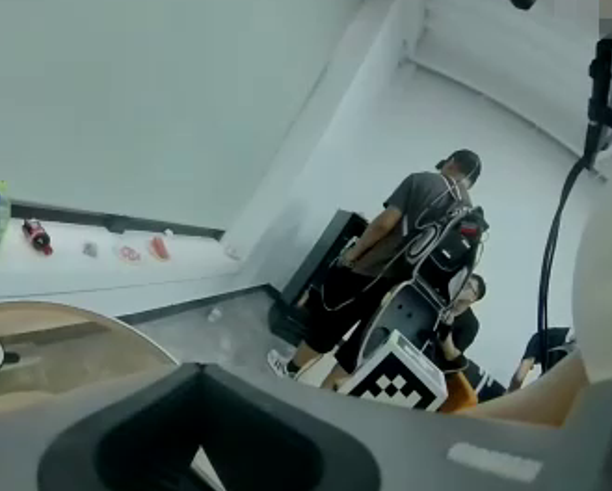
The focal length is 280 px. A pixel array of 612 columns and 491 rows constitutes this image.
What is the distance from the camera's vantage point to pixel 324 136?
5.962ft

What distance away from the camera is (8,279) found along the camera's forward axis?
0.445m

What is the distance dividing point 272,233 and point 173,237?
0.756 metres

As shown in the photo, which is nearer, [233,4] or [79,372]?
[79,372]

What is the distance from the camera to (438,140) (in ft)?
8.337

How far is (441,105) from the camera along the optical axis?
99.37 inches

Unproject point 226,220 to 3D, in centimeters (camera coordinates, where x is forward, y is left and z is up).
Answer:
(176.2, 50.5, 16.3)

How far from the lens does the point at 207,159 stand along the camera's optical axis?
49.18 inches

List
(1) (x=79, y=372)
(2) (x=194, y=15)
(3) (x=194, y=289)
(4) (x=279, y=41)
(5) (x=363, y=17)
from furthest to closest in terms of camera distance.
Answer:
(5) (x=363, y=17) → (3) (x=194, y=289) → (4) (x=279, y=41) → (2) (x=194, y=15) → (1) (x=79, y=372)

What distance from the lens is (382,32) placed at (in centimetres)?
173.5

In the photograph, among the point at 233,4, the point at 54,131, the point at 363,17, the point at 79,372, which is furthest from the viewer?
the point at 363,17

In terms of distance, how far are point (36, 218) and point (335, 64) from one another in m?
1.944

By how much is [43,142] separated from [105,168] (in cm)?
25.4

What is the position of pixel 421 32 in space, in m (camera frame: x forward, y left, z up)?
(2.304, -1.201, 1.869)

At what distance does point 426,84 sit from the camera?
254.4cm

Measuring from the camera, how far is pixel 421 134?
2.568 m

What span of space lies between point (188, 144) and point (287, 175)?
0.833 m

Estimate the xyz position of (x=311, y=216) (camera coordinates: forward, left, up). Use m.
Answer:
(2.639, -0.055, 0.262)

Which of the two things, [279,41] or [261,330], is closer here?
[279,41]

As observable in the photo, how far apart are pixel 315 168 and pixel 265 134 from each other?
51.4cm

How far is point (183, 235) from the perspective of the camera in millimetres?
1547

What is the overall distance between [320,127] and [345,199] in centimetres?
101.0

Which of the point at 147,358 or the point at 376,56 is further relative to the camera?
the point at 376,56
